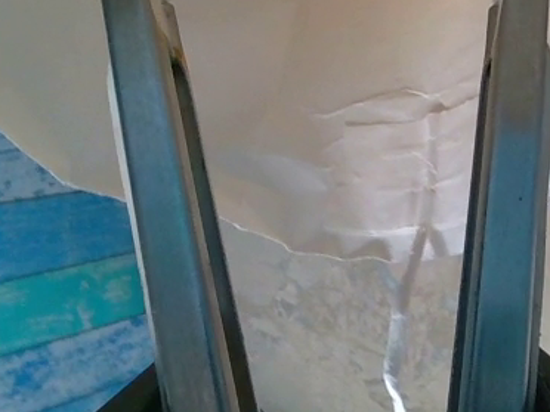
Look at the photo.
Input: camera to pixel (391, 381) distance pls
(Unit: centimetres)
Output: About 35.4 cm.
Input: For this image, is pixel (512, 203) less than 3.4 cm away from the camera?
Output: Nope.
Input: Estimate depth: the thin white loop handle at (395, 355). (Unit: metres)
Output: About 0.350 m.
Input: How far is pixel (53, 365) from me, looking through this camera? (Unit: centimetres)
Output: About 67.4 cm.
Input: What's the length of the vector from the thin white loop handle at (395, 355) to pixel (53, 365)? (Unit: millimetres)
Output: About 457 mm.
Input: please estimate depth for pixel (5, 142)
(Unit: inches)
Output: About 23.0 in.
